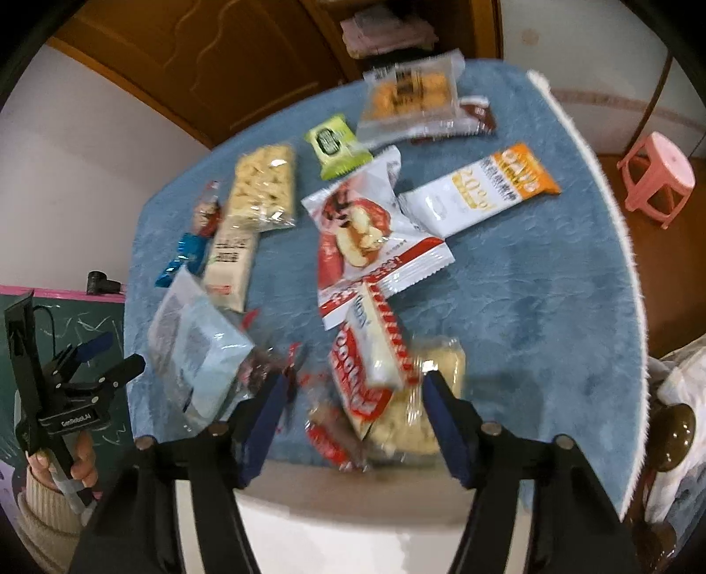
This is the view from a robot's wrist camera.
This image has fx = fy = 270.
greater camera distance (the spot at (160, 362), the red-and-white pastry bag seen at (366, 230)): the spot at (160, 362)
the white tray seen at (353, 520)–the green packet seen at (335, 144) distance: 11 inches
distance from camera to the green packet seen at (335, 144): 9 inches
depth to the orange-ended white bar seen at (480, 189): 6 inches
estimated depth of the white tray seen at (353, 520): 4 inches
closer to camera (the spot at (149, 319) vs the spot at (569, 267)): the spot at (569, 267)
